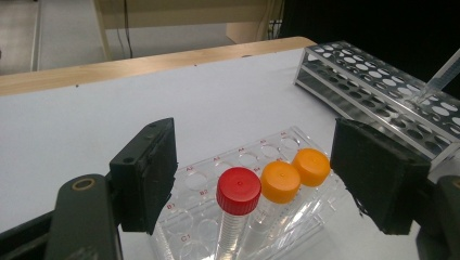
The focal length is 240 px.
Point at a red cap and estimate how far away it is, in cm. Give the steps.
Pixel: (239, 183)
Endpoints: (230, 213), (245, 168)
Size in pixels = sqrt((245 - 230)**2 + (213 - 168)**2) = 47 px
True size ~ 2.2 cm
Depth = focal length * true size / size in pixels = 240 * 2.2 / 47 = 11.2 cm
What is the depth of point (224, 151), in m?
0.296
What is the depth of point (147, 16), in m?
1.398
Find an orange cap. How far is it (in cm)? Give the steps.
Pixel: (280, 178)
Endpoints: (280, 161), (280, 203)
Size in pixels = 203 - 161 = 42 px
True size ~ 2.2 cm
Depth = focal length * true size / size in pixels = 240 * 2.2 / 42 = 12.6 cm
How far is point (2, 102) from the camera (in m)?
0.311
